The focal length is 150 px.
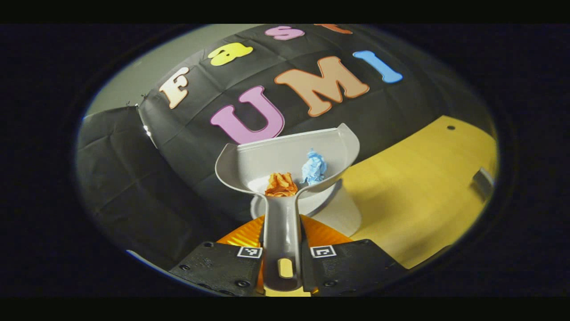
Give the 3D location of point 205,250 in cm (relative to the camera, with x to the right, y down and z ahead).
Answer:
(-4.8, 6.1, 5.9)

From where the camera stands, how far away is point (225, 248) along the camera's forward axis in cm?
6.6

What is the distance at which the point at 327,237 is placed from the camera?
0.09 meters

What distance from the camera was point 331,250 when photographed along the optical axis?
6.5 centimetres

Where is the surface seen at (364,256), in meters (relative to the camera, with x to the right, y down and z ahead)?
(0.044, 0.060, 0.052)

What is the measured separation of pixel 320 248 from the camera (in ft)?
0.22

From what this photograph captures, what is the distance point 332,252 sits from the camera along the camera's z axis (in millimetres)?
63

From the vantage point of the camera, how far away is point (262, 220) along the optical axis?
0.396 ft

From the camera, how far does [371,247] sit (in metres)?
0.06

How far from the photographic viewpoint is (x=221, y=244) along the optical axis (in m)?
0.07

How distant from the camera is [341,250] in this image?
0.204ft

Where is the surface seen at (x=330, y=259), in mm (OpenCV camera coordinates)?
(25, 60, 56)
